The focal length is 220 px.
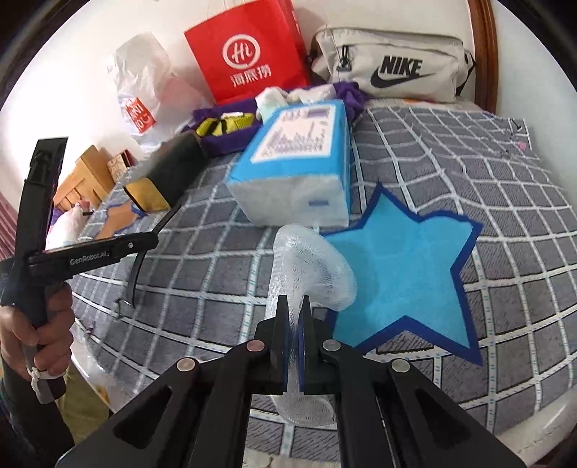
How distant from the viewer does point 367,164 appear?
0.22 metres

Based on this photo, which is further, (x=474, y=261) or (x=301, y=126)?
(x=301, y=126)

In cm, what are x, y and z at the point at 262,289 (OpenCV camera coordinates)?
(-2.2, 3.2, 15.8)

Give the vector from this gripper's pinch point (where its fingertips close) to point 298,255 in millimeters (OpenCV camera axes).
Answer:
(2, -30, 1)

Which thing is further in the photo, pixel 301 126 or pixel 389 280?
pixel 301 126

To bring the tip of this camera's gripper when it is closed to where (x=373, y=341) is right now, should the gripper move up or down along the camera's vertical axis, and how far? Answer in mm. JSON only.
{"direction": "down", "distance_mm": 19}

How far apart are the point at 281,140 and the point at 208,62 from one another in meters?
0.41

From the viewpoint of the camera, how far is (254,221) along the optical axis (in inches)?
7.69

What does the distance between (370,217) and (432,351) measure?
0.11 metres

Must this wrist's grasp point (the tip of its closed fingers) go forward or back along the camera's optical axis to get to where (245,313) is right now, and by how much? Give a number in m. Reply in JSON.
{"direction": "forward", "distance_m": 0.022}

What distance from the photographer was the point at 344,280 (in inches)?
5.03

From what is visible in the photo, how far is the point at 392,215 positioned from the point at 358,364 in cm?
13.6

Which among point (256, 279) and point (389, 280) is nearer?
point (389, 280)

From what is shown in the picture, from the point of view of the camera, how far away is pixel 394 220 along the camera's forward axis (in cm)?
16.4

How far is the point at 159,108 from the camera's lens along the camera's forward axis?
14.48 inches

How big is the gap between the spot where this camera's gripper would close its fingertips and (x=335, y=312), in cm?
2.7

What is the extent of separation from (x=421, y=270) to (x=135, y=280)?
25.4 centimetres

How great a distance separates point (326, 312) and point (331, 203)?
0.08 m

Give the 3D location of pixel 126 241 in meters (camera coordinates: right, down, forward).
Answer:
(-0.148, -0.003, 0.157)

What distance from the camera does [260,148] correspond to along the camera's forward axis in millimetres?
179

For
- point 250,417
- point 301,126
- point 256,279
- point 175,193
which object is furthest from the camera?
point 175,193

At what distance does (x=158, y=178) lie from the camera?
23.6 centimetres

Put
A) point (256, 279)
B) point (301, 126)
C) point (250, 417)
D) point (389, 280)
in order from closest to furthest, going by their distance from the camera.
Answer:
1. point (250, 417)
2. point (389, 280)
3. point (256, 279)
4. point (301, 126)

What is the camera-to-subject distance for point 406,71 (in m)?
0.29

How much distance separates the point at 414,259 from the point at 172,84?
0.58 m

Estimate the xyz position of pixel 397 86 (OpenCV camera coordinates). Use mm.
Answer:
(207, -314, 320)

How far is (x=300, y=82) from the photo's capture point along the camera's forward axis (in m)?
0.38
